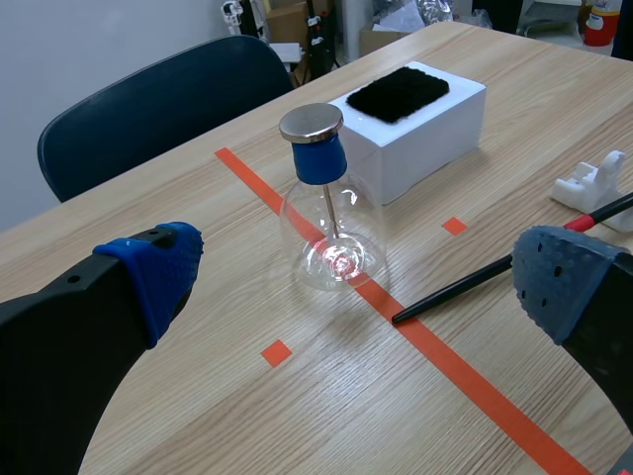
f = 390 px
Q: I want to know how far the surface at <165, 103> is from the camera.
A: 612 mm
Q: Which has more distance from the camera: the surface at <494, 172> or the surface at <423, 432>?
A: the surface at <494, 172>
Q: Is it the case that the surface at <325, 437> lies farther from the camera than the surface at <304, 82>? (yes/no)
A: no
